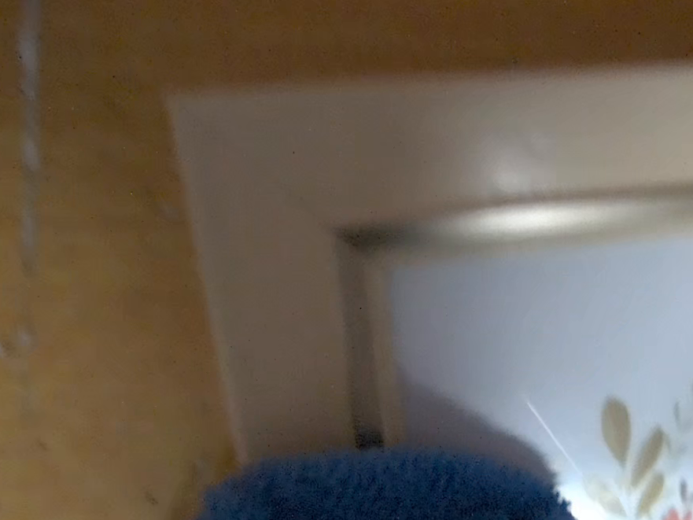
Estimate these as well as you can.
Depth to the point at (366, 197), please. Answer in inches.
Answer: 3.1 inches
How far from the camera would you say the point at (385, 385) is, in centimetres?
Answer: 8.4 centimetres
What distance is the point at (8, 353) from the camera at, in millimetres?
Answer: 100 millimetres
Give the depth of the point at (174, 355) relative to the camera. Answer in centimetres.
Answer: 9.9 centimetres
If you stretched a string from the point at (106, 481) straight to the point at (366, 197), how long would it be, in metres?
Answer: 0.068 metres
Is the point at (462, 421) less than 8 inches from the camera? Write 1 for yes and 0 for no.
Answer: 1
